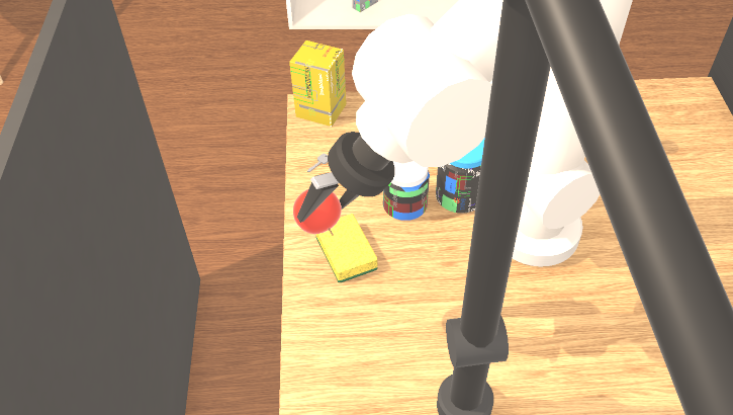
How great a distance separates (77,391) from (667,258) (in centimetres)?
88.7

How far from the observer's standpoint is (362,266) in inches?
45.28

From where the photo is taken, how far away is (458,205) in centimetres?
122.9

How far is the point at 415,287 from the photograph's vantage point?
45.29 inches

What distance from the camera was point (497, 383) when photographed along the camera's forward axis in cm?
104.1

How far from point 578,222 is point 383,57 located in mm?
580

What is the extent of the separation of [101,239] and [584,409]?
77.3 cm

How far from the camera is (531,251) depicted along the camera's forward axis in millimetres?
1150

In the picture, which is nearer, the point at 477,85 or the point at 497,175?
the point at 497,175

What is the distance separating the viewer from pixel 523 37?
0.55 metres

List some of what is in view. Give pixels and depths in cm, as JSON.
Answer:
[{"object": "jar", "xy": [407, 191], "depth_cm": 118.0}, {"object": "sponge", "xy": [348, 249], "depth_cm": 116.4}, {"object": "box", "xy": [318, 82], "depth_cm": 132.4}]

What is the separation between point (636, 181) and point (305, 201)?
0.49 metres

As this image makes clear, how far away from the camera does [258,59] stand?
2.52 metres

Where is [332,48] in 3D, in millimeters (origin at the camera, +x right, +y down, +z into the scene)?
(-62, -286, 1339)

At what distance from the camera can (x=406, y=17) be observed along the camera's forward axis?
2.497ft

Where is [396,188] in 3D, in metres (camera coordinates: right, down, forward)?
(0.049, -0.030, 1.183)

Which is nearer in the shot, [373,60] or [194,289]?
[373,60]

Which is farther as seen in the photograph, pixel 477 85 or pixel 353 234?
pixel 353 234
